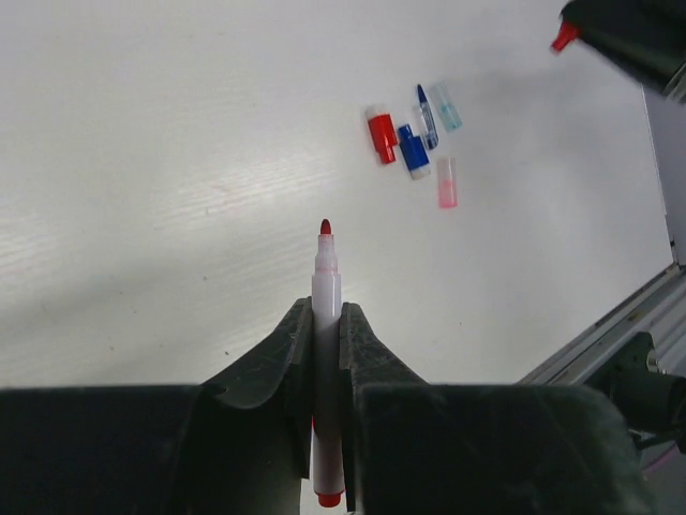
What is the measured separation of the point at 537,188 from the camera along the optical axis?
406mm

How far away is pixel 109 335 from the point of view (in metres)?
0.210

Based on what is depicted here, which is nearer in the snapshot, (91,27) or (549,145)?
(91,27)

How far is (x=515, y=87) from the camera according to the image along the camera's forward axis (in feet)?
1.285

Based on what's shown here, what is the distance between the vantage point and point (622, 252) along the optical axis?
0.496 metres

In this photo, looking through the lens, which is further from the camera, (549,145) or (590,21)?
(549,145)

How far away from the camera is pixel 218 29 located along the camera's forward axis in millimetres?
243

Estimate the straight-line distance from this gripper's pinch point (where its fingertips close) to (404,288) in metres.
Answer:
0.171

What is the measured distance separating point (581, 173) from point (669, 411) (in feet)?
0.816

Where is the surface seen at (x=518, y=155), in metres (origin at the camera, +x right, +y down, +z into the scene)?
(0.161, -0.102, 0.391)

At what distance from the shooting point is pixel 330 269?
132 millimetres

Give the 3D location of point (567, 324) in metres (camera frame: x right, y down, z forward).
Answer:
(0.228, 0.063, 0.428)

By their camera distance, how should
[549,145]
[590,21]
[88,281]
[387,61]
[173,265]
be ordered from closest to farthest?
[88,281] < [173,265] < [590,21] < [387,61] < [549,145]

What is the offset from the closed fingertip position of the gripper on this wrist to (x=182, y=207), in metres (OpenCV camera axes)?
(-0.084, -0.047, 0.081)

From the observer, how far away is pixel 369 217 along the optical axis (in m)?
0.297

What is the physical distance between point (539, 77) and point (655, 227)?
0.288m

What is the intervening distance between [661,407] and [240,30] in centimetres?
47.9

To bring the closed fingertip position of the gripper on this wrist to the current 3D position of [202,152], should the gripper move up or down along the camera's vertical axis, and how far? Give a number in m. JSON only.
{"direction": "up", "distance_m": 0.079}

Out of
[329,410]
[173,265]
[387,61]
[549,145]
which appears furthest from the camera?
[549,145]

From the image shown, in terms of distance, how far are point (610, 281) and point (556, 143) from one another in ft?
0.578

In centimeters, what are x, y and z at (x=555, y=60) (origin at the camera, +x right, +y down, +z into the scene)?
(21.7, -21.0, 43.0)

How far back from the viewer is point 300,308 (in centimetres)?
13.3

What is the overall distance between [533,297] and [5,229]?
39.6 cm

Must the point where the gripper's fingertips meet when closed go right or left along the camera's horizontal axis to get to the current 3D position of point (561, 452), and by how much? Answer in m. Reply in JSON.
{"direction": "right", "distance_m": 0.022}

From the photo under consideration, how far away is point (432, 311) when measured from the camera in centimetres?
32.8

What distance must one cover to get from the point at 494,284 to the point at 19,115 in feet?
1.127

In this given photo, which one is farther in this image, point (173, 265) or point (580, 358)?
point (580, 358)
